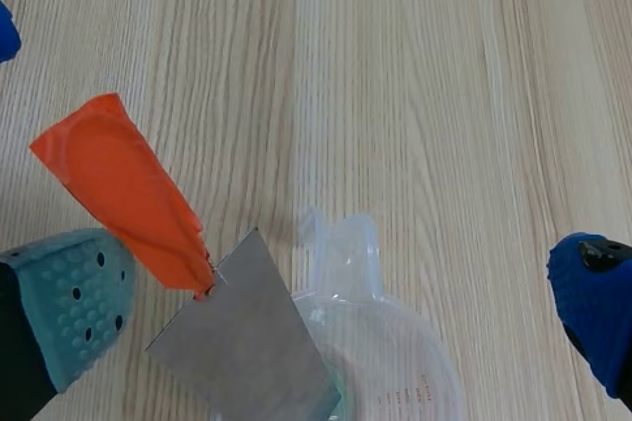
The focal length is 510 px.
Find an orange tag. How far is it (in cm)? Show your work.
Position in the image: (129, 197)
Edges: (104, 226), (171, 180)
Apparent size = √((171 − 104)² + (226 − 180)²) = 81 px
True size ≈ 1.5 cm
Distance from the camera = focal length × true size ÷ apparent size = 510 × 1.5 ÷ 81 = 9.4 cm
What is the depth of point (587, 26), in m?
0.422
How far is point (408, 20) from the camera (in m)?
0.360
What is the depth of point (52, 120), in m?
0.260
